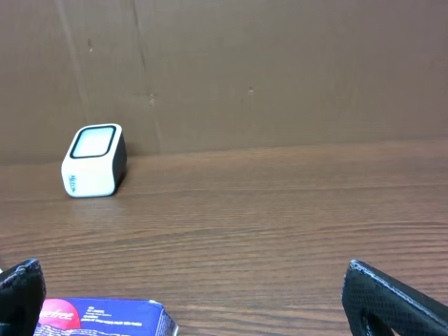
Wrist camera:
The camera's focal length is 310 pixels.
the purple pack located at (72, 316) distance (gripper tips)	18.7 cm.
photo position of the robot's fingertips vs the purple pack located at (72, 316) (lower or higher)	Higher.
